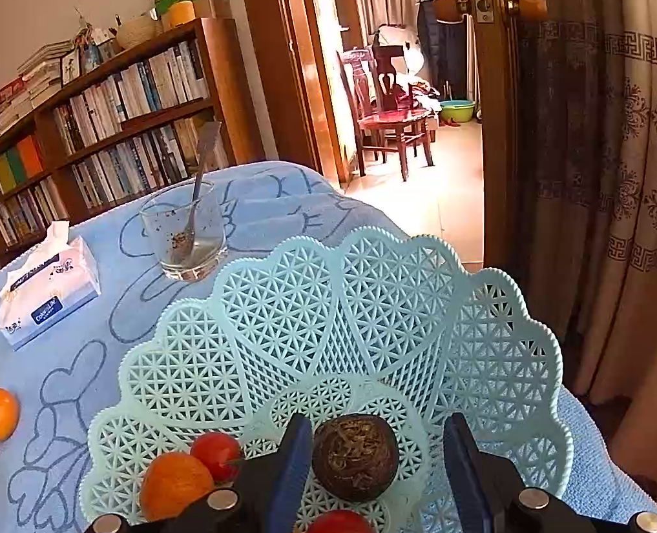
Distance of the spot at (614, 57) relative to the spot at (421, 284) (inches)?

I get 32.1 inches.

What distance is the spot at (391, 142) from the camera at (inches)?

113.6 inches or so.

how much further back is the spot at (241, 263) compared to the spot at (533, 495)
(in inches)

About 6.4 inches.

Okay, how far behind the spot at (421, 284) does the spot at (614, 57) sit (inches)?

15.6 inches more distance.

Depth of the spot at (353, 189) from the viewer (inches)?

Close to 103.1 inches.

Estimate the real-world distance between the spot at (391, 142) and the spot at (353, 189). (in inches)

Around 23.2 inches.

